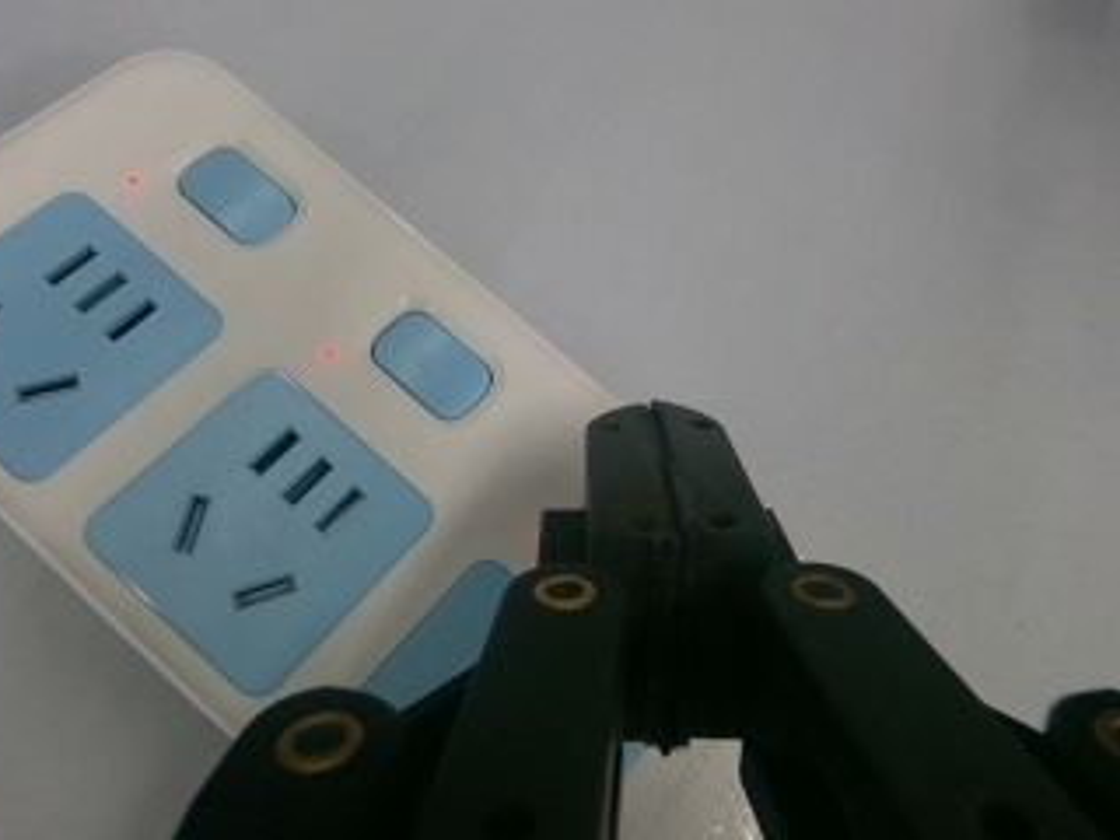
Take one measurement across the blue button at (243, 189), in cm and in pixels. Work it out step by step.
Actual size ~ 1.1 cm
Endpoints: (214, 219), (261, 172)
Apparent size = sqrt((261 - 214)**2 + (219 - 172)**2) = 66 px
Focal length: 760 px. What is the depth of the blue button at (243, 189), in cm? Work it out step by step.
Distance from the camera = focal length * actual size / apparent size = 760 * 1.1 / 66 = 12.7 cm
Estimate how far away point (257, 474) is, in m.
0.11
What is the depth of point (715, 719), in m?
0.08
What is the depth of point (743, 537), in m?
0.08
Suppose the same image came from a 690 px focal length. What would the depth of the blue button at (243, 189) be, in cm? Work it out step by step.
Distance from the camera = focal length * actual size / apparent size = 690 * 1.1 / 66 = 11.5 cm
